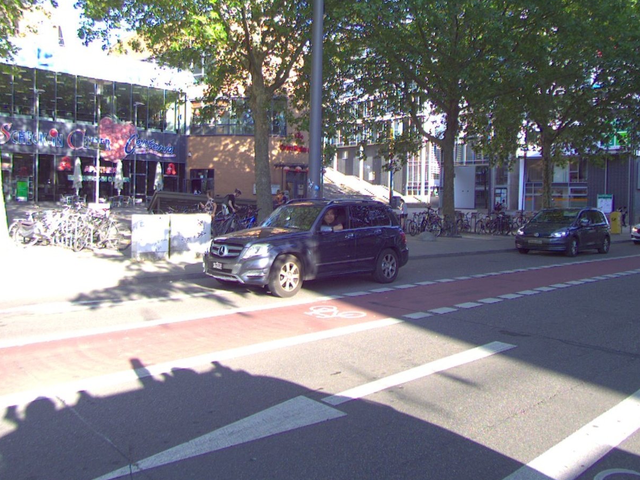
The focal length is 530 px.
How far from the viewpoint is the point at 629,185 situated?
55.3 metres

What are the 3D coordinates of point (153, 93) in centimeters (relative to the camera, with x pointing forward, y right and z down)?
(4612, -1516, -1282)

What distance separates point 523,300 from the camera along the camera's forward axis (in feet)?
29.8

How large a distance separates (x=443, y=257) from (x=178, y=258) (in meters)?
7.89

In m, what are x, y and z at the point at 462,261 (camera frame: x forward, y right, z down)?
(15.10, 3.84, 0.53)

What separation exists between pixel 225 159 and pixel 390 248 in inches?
1392

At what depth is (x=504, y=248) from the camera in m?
19.7

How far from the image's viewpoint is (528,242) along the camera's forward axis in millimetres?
18781

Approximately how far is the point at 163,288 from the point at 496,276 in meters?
7.05

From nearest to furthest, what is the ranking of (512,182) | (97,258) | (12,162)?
(97,258)
(12,162)
(512,182)

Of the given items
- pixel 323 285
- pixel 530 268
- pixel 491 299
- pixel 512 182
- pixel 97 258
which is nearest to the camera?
pixel 491 299

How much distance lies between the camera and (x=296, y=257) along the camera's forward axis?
8.98m

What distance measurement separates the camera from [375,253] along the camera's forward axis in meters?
10.5

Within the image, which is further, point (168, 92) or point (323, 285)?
point (168, 92)

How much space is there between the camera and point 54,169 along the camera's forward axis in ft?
132

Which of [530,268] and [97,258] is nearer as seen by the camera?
[97,258]

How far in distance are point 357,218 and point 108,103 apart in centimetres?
3812

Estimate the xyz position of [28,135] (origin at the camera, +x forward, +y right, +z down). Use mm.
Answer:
(36144, -21198, -7253)

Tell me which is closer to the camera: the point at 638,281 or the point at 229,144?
the point at 638,281

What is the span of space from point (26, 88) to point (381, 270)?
147 feet

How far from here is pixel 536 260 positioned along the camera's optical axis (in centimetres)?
1584

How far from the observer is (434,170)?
7334 centimetres

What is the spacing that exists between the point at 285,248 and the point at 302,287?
0.76 metres
